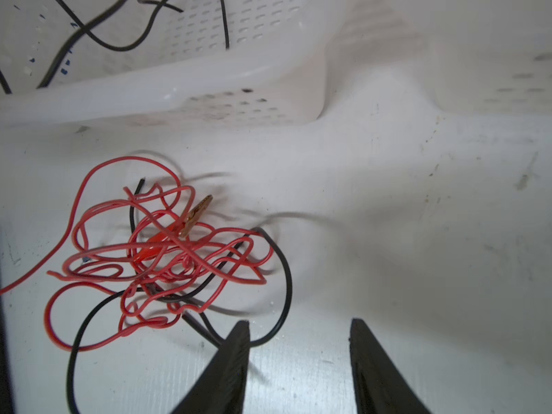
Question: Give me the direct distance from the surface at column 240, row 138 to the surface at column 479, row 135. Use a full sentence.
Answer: As the crow flies, the surface at column 240, row 138 to the surface at column 479, row 135 is 16.9 centimetres.

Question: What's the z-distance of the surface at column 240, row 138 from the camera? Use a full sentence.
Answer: Along the camera's viewing axis, the surface at column 240, row 138 is 19.9 centimetres out.

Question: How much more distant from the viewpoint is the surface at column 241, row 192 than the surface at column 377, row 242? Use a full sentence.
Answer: Depth-wise, the surface at column 241, row 192 exceeds the surface at column 377, row 242 by 4.7 centimetres.

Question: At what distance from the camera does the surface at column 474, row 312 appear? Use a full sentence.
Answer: The z-distance from the camera to the surface at column 474, row 312 is 11.8 centimetres.

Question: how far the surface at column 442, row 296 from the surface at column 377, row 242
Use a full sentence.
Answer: The straight-line distance between the surface at column 442, row 296 and the surface at column 377, row 242 is 4.5 centimetres.

